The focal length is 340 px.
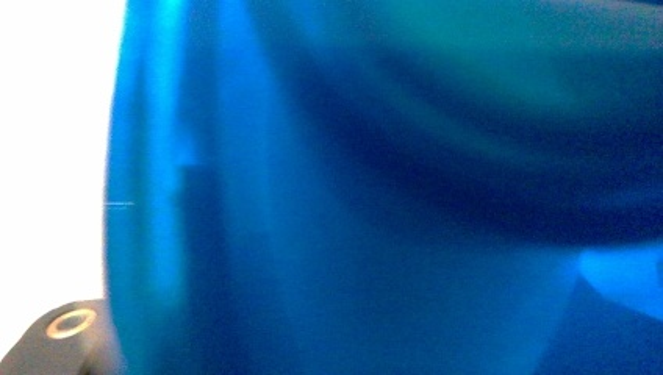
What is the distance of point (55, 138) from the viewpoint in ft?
0.69

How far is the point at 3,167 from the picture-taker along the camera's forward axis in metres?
0.20

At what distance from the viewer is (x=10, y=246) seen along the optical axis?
0.18 metres

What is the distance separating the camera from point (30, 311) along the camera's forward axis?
169 mm

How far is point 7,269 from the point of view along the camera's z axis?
0.18 meters

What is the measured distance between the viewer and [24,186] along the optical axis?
197mm

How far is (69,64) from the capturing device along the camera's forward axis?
0.23m

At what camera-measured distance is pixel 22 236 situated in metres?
0.18
